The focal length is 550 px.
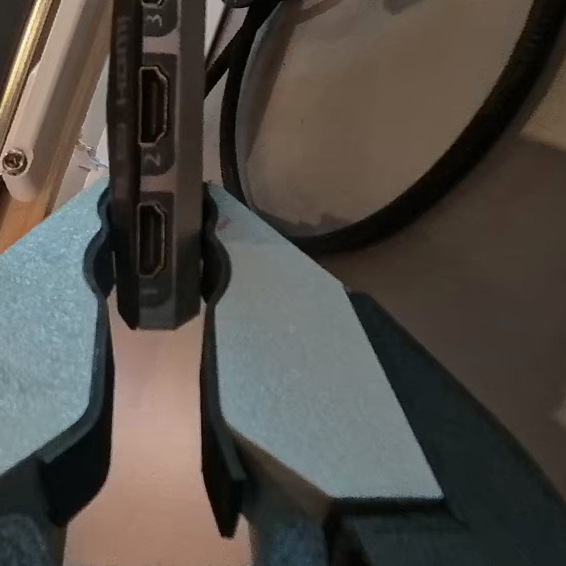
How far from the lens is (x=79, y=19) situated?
218mm

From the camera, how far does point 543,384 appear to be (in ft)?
0.43

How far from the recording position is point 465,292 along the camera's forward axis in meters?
0.15

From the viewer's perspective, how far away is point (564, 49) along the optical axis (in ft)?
0.48

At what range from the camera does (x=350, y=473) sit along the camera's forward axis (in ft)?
0.24

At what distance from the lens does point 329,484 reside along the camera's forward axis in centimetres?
7.0

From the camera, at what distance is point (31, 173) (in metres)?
0.22

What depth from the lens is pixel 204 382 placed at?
8.0cm
